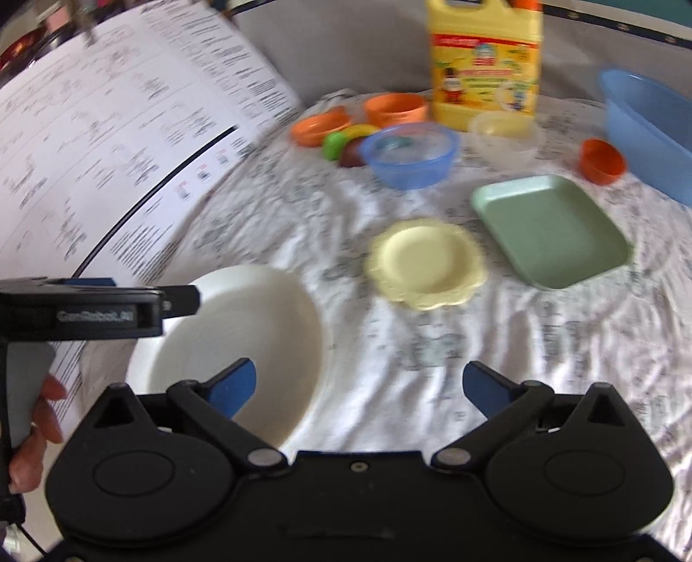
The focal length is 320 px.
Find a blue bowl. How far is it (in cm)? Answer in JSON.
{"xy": [411, 154], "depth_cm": 37.3}
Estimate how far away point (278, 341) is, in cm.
23.8
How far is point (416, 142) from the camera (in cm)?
36.7
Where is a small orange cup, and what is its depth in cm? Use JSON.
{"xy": [601, 160], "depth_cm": 29.9}
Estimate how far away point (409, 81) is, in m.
0.518
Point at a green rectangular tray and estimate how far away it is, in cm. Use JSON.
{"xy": [549, 229], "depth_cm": 27.2}
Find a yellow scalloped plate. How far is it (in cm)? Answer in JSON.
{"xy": [426, 264], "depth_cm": 26.6}
